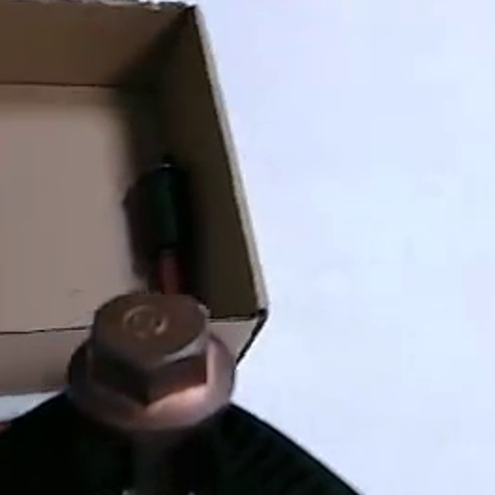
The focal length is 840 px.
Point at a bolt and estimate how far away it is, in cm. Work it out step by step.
Location: (147, 349)
Endpoints: (89, 348), (209, 348)
Size in the image = 209 - 89 = 120 px
Physical size ≈ 1.6 cm
Depth = focal length × physical size / size in the image = 840 × 1.6 / 120 = 11.2 cm
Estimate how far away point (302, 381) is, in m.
0.338
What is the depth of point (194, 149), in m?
0.360
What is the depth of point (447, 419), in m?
0.343
